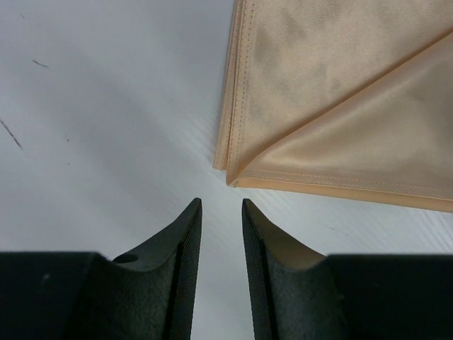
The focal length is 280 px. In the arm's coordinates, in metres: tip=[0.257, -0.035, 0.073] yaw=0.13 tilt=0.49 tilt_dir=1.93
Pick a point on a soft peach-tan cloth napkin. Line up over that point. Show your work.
Soft peach-tan cloth napkin: at (337, 109)
Going straight down, the gripper lands at: (231, 165)
Error right in the picture ≈ 0.069 m
Error up in the picture ≈ 0.042 m
Picture right, in the arm's axes = (cos(yaw), sin(yaw)) = (cos(0.13), sin(0.13)) = (0.992, 0.130)
Picture up, in the arm's axes = (-sin(yaw), cos(yaw)) = (-0.130, 0.992)
Move = error right × picture right + error up × picture up = 0.069 × (0.992, 0.130) + 0.042 × (-0.130, 0.992) = (0.063, 0.051) m
Goal = tip + move = (0.257, -0.035) + (0.063, 0.051) = (0.320, 0.016) m
Distance to move = √(0.063² + 0.051²) = 0.081 m
Lined up before moving (within 0.02 m)? 0.081 ≥ 0.02, so no
